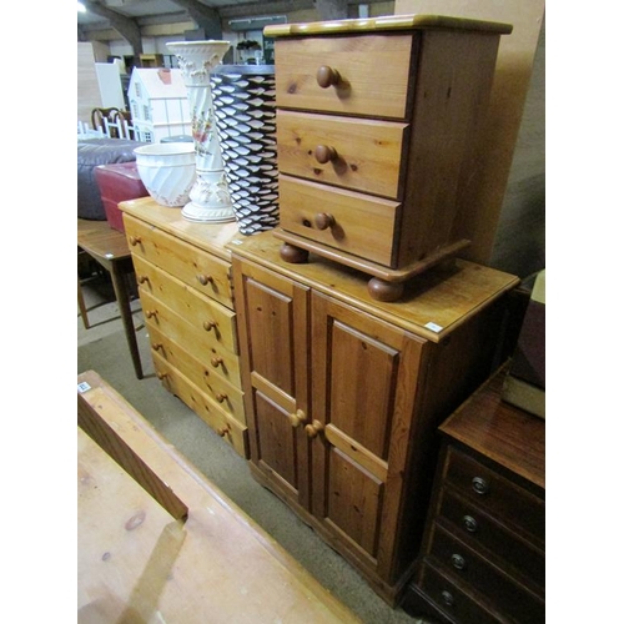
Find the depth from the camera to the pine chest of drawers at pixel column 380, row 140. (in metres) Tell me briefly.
I'd say 1.11 meters.

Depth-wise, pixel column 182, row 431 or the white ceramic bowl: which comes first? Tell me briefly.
I'd say the white ceramic bowl.

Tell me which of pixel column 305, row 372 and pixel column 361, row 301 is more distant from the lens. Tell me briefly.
Looks like pixel column 305, row 372.

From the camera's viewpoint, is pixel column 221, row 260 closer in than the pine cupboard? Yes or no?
No

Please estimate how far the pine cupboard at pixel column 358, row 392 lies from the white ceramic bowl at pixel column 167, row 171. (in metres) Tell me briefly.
About 1.03 meters, straight-line.

